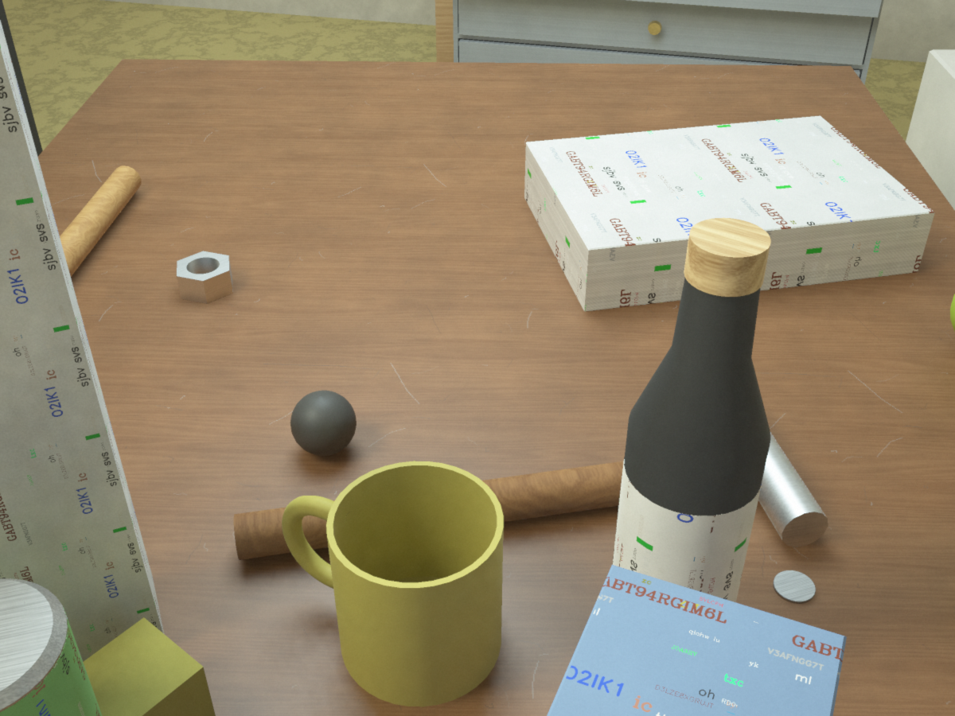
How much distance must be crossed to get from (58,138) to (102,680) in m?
0.71

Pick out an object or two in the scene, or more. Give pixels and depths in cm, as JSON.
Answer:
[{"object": "coin", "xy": [794, 586], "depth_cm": 54.8}, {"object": "ball", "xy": [323, 422], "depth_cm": 61.0}]

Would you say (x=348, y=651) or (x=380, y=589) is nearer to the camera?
(x=380, y=589)

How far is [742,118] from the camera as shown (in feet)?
3.44

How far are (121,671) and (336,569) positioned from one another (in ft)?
0.34

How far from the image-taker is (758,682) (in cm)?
26.9

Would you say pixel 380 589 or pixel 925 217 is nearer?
pixel 380 589

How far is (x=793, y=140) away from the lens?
87.9cm

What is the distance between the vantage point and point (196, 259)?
0.79 metres

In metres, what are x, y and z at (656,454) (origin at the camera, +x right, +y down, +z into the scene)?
(0.073, 0.040, 0.425)

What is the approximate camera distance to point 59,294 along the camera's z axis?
393mm

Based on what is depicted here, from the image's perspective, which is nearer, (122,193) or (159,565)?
(159,565)

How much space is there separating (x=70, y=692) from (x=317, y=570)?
161 mm

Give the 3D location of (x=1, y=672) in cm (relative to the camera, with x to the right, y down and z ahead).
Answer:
(-16.6, 11.0, 36.1)

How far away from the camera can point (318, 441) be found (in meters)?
0.61

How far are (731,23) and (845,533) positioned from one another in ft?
5.47

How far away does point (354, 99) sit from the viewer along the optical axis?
1.09 m

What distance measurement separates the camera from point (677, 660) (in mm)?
275
